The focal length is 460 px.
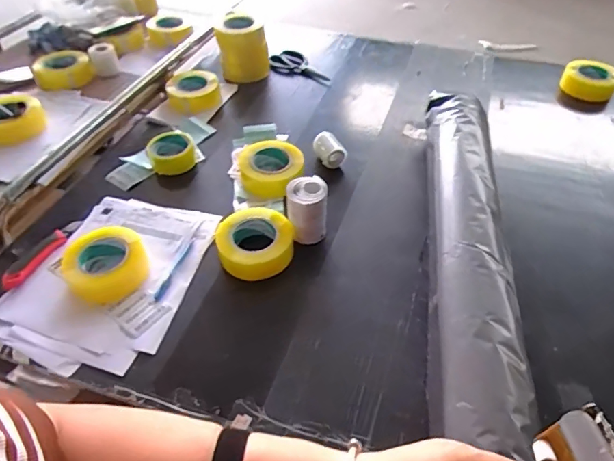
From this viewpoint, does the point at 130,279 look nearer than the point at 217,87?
Yes

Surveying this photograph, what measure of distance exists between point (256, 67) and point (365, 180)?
0.503 metres

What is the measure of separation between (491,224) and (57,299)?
28.43 inches

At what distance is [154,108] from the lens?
3.923 ft

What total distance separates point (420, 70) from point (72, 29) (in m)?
1.090

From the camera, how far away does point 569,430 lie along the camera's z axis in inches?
10.99

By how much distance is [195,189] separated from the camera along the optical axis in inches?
39.90

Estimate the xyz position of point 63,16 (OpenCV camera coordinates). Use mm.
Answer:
(-755, -661, 1432)

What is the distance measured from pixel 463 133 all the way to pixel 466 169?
0.116 m

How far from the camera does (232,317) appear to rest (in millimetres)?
758

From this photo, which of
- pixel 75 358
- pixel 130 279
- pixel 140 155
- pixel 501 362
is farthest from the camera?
pixel 140 155

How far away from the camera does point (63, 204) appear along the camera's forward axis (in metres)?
0.990

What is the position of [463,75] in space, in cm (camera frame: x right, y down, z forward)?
(42.4, -42.0, 125.5)

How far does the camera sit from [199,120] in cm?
114.1

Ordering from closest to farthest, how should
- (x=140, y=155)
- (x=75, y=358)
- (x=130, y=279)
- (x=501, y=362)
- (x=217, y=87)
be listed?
1. (x=501, y=362)
2. (x=75, y=358)
3. (x=130, y=279)
4. (x=140, y=155)
5. (x=217, y=87)

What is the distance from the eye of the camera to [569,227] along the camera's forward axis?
906mm

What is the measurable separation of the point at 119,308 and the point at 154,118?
0.587m

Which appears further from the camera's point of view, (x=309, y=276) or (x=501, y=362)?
(x=309, y=276)

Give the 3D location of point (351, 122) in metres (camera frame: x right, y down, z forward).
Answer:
(0.106, -0.254, 1.093)

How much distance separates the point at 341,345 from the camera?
0.698 m

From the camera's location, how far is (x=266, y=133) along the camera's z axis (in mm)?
1079

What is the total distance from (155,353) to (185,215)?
0.301 m
